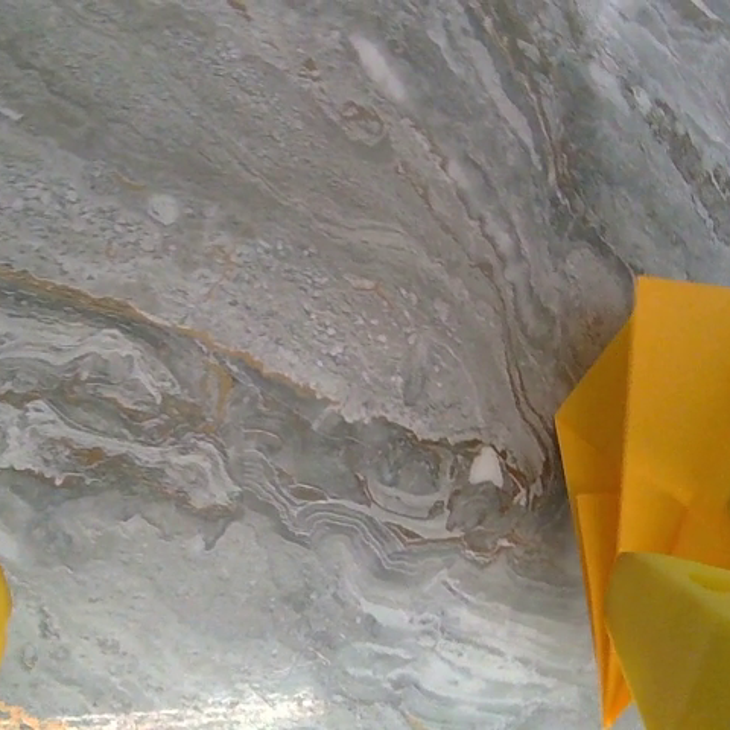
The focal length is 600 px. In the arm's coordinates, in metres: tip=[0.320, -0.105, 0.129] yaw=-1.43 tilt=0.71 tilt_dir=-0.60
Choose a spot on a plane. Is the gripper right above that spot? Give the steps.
Plane: at (683, 409)
Going straight down, the gripper lands at: (126, 493)
Error right in the image ~ 0.232 m
Error up in the image ~ 0.025 m
Image right, in the arm's axes = (cos(yaw), sin(yaw)) = (cos(-1.43), sin(-1.43)) = (0.140, -0.990)
Image up, in the arm's axes = (-sin(yaw), cos(yaw)) = (0.990, 0.140)
Move = error right * image right + error up * image up = 0.232 * (0.140, -0.990) + 0.025 * (0.990, 0.140) = (0.057, -0.226) m
Target = tip + move = (0.320, -0.105) + (0.057, -0.226) = (0.377, -0.331) m
Length of the move = sqrt(0.057**2 + (-0.226)**2) = 0.233 m
Lined up (within 0.02 m)? 0.233 >= 0.02, so no
